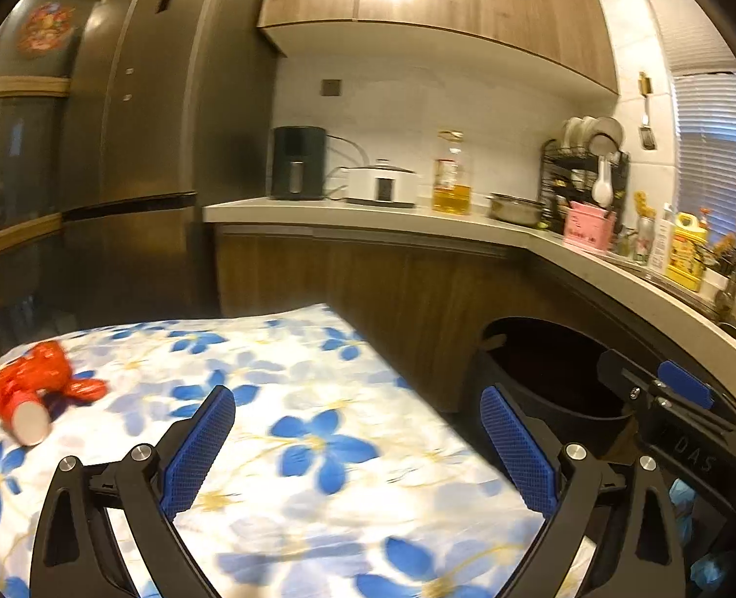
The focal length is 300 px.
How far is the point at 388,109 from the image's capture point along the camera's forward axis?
3.873 ft

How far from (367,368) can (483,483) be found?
223mm

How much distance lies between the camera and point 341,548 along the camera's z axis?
0.512ft

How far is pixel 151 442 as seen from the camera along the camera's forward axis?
20.4 centimetres

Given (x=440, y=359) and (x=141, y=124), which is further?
(x=440, y=359)

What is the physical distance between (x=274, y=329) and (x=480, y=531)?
420 millimetres

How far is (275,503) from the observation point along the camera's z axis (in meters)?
0.184

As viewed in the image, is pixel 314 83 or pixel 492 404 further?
pixel 314 83

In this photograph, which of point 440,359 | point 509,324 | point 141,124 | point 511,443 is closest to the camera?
point 511,443

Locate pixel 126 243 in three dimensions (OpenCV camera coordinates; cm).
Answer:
(-76.2, -18.3, 71.7)

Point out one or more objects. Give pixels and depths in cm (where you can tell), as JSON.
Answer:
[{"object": "red wrapper", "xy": [37, 382]}, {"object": "flower-printed cloth", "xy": [310, 426], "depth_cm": 27.3}]

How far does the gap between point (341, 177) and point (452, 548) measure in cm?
129.0

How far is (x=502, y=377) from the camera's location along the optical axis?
9.96 inches

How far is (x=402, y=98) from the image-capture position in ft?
3.806

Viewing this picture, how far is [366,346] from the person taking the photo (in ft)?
1.536

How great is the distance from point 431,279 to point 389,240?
0.171 metres

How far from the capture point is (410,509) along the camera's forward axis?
0.628 ft

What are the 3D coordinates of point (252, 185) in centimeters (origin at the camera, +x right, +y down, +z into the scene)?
(-48.0, -47.7, 113.5)
